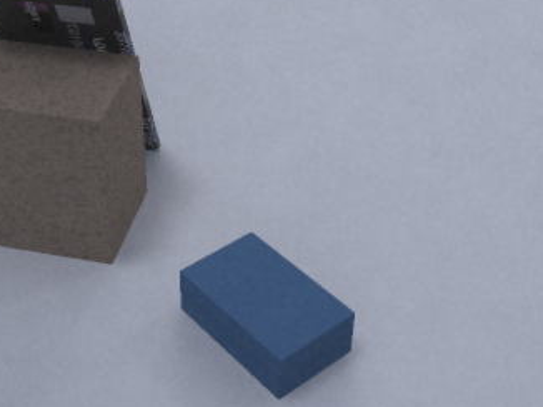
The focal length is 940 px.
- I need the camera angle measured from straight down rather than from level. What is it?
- around 51°
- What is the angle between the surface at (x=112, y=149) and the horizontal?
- around 90°
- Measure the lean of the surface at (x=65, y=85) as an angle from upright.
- around 90°
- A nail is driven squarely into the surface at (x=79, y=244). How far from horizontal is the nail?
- around 0°
